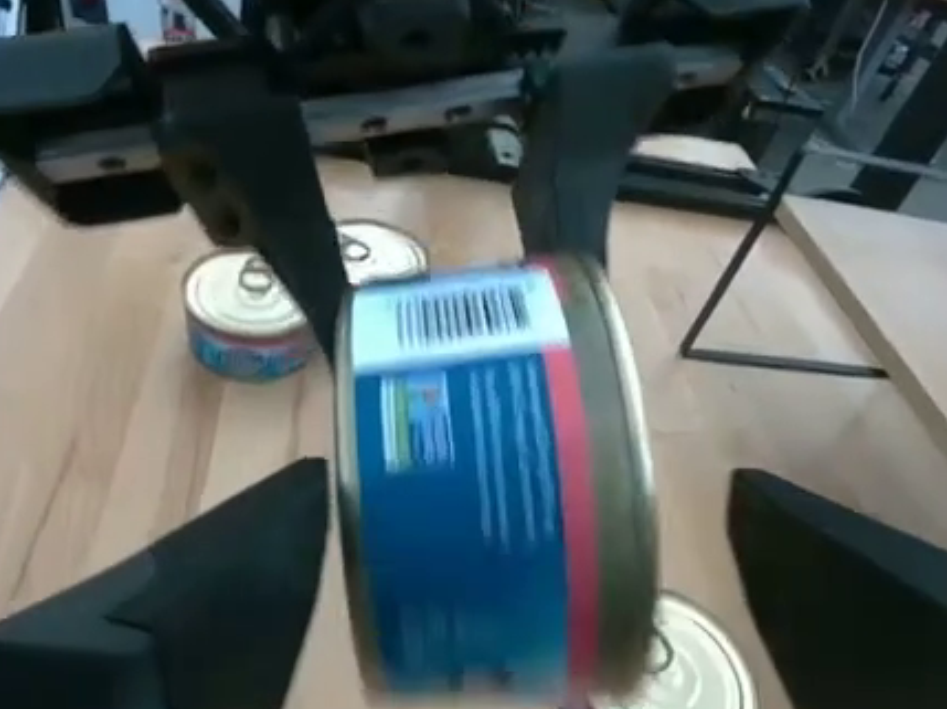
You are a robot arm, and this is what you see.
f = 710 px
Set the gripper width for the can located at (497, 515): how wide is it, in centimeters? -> 4.4 centimeters
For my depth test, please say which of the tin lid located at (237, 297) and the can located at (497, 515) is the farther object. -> the tin lid
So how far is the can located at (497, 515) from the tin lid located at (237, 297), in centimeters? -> 36.8 centimeters
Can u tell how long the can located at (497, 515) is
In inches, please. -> 2.7 inches
